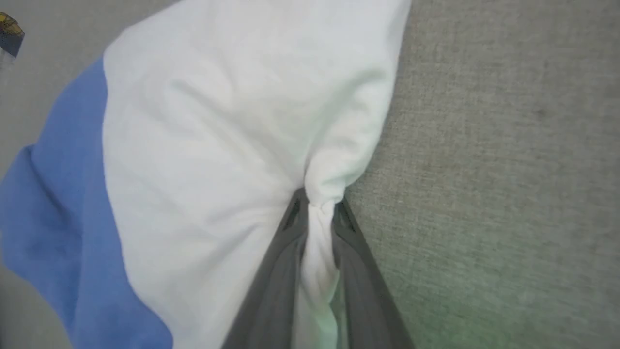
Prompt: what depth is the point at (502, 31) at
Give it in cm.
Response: 8.1

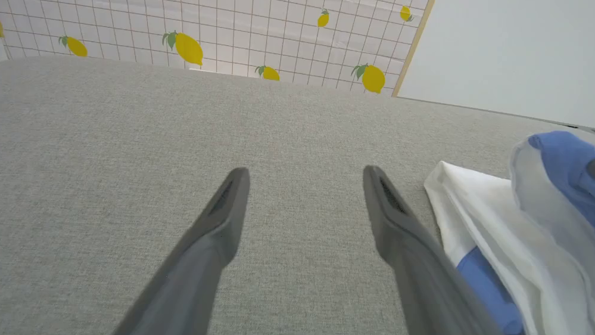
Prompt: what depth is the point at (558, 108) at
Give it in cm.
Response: 124.1

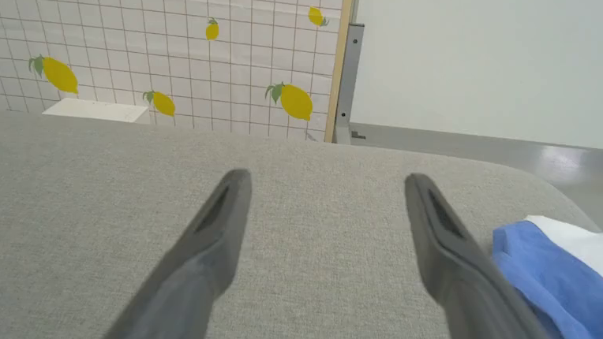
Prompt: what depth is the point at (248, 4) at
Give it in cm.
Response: 83.7

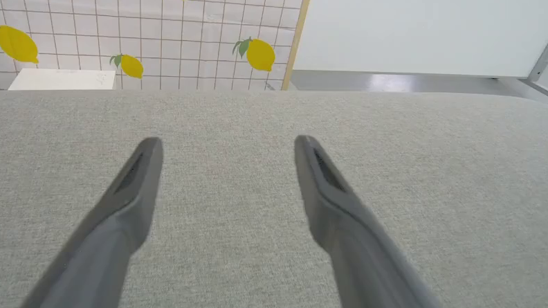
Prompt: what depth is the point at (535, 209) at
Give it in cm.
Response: 31.1

